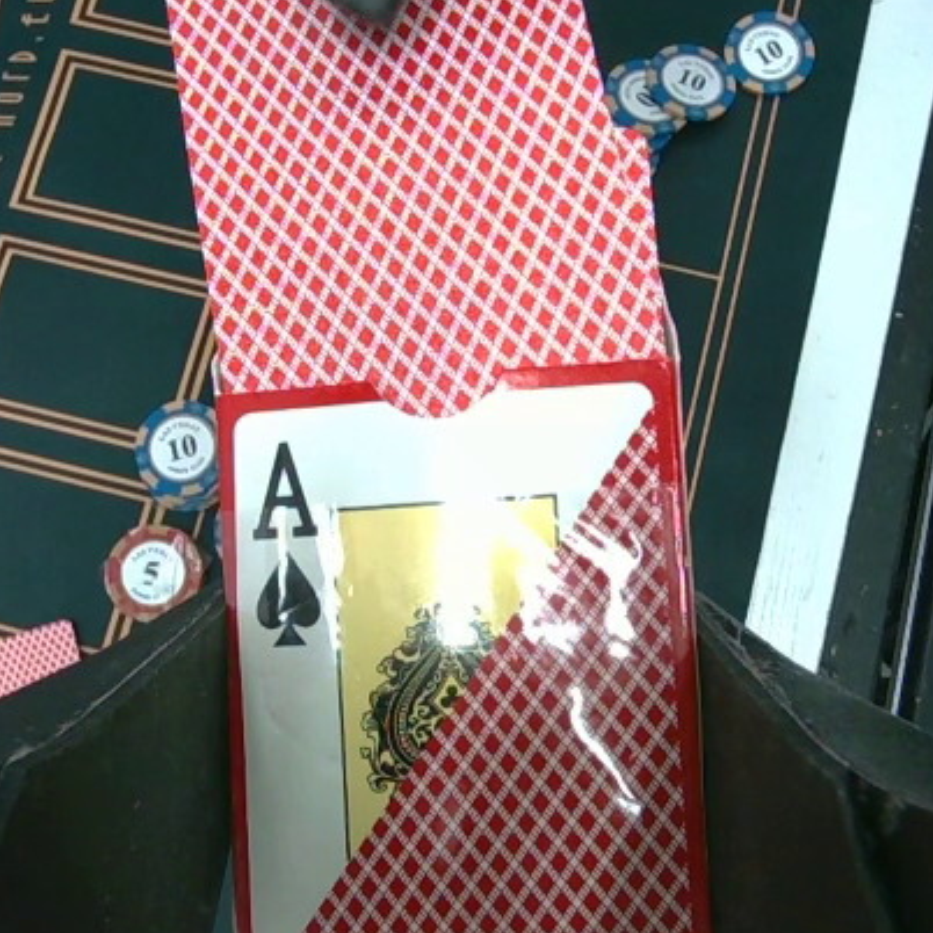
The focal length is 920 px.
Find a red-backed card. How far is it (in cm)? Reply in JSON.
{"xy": [421, 191], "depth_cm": 13.1}
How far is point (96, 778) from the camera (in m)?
0.077
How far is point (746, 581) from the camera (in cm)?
37.7
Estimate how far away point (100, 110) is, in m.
0.409
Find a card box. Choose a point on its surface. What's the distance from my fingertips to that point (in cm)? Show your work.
Where the fingertips would meet: pixel (465, 607), depth ≈ 14.9 cm
Card box: pixel (456, 862), depth ≈ 11.9 cm
Ahead = object depth - fingertip depth = 11.9 - 14.9 = -3.0 cm
Right of the fingertips ≈ 0.0 cm
Down from the fingertips ≈ 3.0 cm
Total distance = √(ahead² + right² + down²) = √((-3.0)² + 0.0² + 3.0²) = 4.2 cm
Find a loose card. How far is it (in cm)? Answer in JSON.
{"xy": [3, 669], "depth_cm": 37.4}
